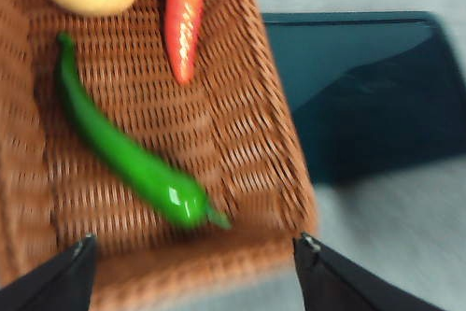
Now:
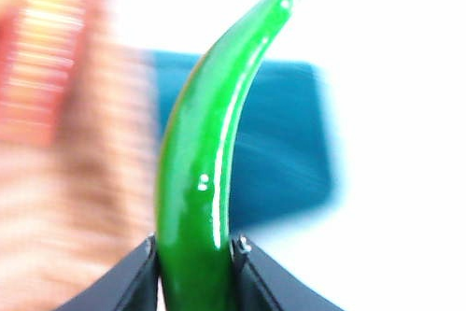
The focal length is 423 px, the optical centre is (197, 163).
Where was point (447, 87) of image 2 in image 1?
out of view
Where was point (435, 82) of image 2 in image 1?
out of view
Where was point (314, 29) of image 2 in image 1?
out of view
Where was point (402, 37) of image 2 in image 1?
out of view
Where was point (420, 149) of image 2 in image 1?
out of view
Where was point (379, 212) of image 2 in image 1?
out of view
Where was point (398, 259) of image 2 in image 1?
out of view
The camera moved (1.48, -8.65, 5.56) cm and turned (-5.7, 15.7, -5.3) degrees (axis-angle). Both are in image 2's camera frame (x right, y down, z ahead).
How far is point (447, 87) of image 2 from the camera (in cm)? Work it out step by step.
Same point in image 1: out of view, so can't triangulate
Depth: about 64.3 cm
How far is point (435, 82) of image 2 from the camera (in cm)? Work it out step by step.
Same point in image 1: out of view, so can't triangulate
Depth: about 62.3 cm
